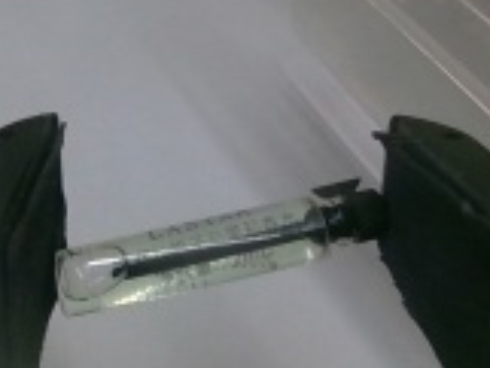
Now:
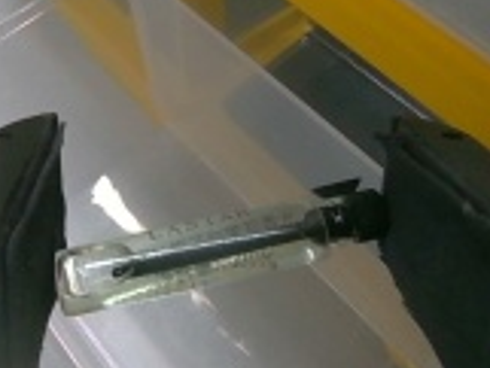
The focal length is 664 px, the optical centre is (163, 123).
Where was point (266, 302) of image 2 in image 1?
out of view
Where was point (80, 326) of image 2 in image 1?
[343, 124]
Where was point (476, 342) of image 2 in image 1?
on the gripper
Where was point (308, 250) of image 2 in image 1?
on the gripper
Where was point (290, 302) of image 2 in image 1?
out of view
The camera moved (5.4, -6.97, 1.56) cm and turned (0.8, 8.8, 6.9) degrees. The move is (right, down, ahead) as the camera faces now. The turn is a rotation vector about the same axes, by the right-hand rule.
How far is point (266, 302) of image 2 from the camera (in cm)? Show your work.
In image 1: out of view, so can't triangulate
Estimated depth ≈ 21.8 cm
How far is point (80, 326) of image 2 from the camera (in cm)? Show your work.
In image 1: (343, 124)
Lens distortion: small
Without the rotation = (343, 124) rotated by (-0.8, -8.8, -6.9) degrees = (237, 118)
Parallax in y = 118 − 326 = -208 px
Pixels from centre = 118 − 123 = -5 px
Depth = (focal length × move down − pixels from centre × move ahead) ÷ parallax = (664 × (-6.97) − (-5) × 1.56) ÷ (-208) = (-4628.08 − (-7.8)) ÷ (-208) = -4620.28 ÷ (-208) = 22.2 cm
